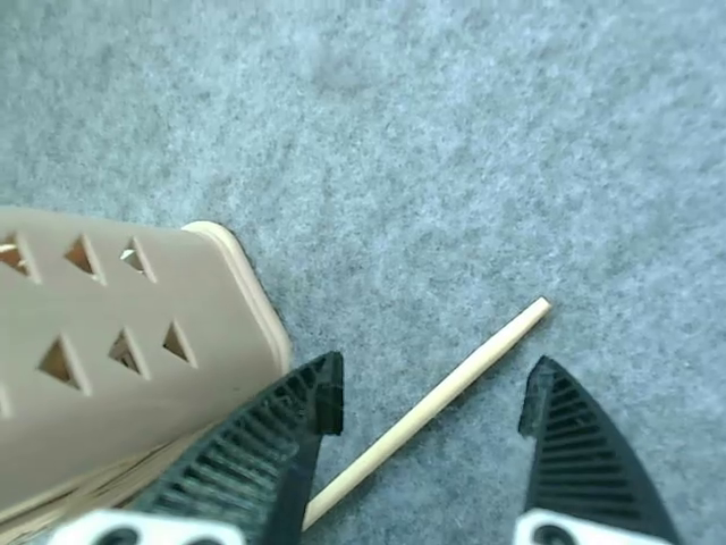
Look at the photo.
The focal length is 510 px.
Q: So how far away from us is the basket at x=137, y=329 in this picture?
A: Looks like 12.6 centimetres.
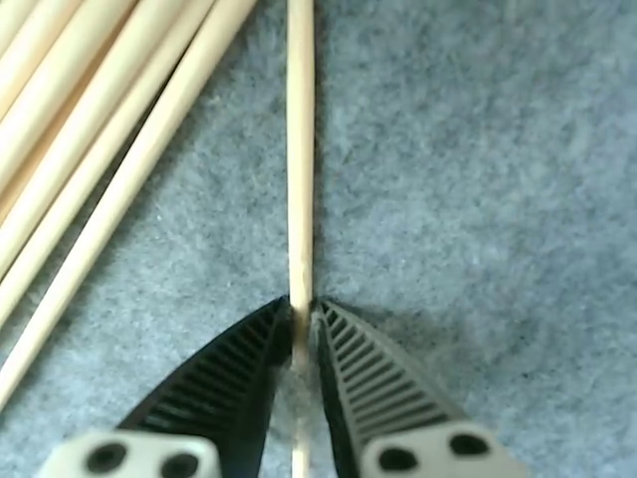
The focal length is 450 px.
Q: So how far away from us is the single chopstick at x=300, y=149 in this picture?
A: Looks like 9.8 centimetres.
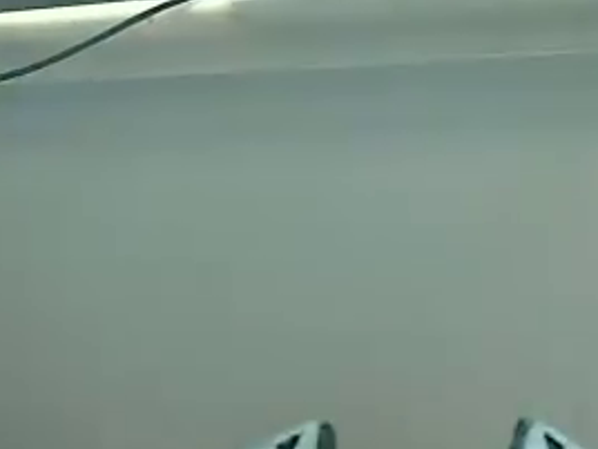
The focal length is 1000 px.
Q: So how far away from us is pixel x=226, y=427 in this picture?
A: Looks like 50.0 centimetres.
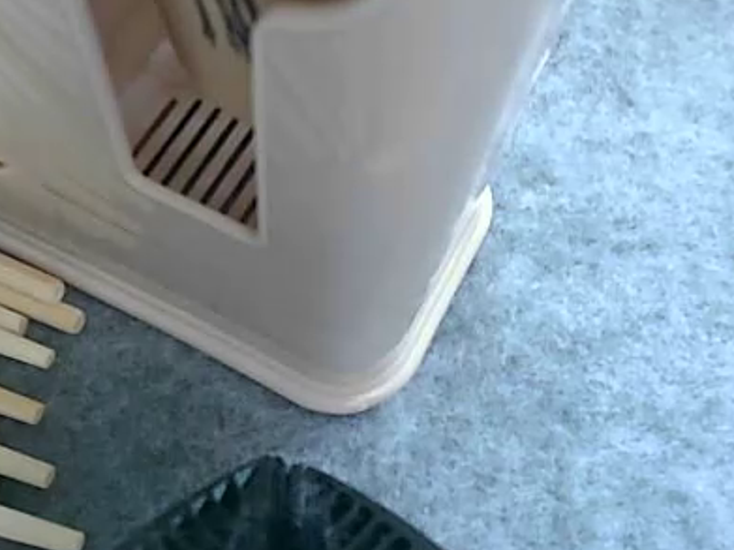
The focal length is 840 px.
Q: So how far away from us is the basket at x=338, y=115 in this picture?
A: Looks like 9.0 centimetres.
